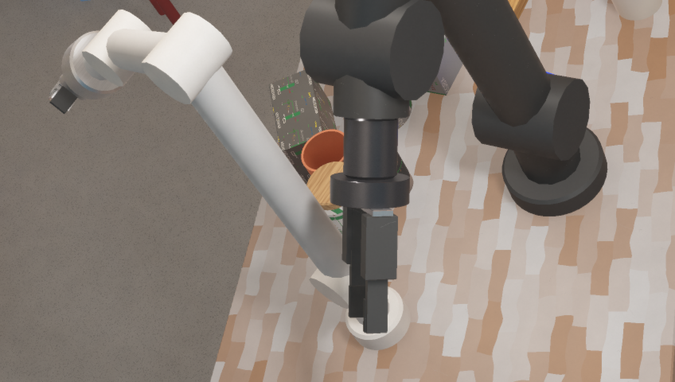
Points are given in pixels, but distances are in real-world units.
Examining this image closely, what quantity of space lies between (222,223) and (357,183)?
1661 mm

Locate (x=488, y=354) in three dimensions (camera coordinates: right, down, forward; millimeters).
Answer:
(176, 191, 1403)

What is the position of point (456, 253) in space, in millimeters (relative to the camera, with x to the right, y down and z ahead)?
(148, 78, 1499)

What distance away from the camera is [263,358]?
152.0 cm

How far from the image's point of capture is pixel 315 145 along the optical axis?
1.588 meters

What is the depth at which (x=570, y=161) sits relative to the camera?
1442 millimetres

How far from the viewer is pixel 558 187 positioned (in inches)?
57.26

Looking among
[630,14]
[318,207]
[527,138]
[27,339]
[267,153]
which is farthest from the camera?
[27,339]

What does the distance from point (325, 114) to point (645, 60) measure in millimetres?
430

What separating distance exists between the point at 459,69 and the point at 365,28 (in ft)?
1.883

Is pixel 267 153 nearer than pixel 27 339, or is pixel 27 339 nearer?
pixel 267 153

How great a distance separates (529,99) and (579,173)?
0.170 m

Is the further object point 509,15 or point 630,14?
point 630,14

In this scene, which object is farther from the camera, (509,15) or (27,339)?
(27,339)

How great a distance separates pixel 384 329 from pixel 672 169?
0.479 m

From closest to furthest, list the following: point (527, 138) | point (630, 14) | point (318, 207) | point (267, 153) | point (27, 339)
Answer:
point (267, 153) < point (318, 207) < point (527, 138) < point (630, 14) < point (27, 339)

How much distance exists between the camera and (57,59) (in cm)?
335.9

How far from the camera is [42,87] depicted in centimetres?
331.5

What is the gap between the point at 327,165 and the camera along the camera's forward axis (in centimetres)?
150.8

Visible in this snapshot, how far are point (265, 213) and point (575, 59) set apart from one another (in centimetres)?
46.7

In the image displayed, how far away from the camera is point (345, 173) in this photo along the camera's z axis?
1.170 metres

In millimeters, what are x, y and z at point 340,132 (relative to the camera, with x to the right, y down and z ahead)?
(4, -76, 1565)

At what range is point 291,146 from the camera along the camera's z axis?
62.76 inches
